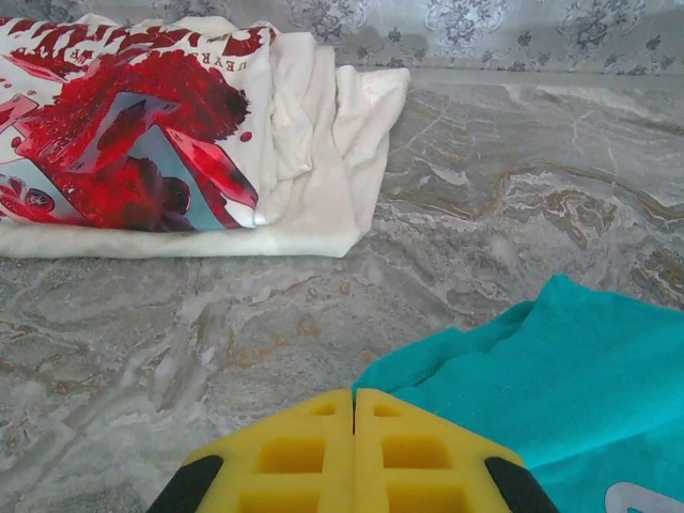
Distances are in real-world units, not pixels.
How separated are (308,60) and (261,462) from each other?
0.324m

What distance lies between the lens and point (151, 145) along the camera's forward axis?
0.873ft

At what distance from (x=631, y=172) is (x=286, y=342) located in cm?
28.9

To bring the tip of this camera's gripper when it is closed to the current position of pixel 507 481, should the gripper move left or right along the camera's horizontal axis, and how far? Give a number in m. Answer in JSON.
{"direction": "right", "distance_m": 0.021}

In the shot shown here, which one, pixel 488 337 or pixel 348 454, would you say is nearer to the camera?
pixel 348 454

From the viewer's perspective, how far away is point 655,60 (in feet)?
1.258

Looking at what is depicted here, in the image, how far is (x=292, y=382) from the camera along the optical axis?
0.242m

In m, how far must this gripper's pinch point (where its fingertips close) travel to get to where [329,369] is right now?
0.157

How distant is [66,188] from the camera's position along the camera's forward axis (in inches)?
10.20

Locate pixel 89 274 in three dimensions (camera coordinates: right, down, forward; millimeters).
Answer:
(-168, 11, 271)

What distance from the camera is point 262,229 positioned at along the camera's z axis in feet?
0.863

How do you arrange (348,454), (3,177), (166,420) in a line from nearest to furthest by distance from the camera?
(348,454) < (166,420) < (3,177)

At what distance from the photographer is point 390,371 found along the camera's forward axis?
227 millimetres

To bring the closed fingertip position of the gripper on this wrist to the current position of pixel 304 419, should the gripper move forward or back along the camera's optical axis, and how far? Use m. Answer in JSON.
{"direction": "back", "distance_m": 0.017}

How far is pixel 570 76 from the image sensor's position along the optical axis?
37.1 centimetres

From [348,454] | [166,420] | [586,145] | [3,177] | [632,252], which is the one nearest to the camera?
[348,454]

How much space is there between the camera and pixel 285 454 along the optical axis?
0.073m

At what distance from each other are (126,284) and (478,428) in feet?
0.742

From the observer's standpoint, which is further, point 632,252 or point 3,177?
point 632,252

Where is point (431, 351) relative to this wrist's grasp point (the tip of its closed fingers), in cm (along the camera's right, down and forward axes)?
(4.6, 1.8, 14.2)

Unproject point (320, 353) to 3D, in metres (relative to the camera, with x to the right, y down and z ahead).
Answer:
(-0.016, 0.057, 0.250)

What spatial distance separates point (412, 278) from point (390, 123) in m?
0.124

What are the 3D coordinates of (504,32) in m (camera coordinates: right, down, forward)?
(0.138, -0.196, 0.363)

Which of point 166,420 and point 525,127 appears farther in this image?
point 525,127

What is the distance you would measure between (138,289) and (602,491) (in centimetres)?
29.2

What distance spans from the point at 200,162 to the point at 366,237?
0.386 feet

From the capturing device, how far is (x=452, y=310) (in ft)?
0.869
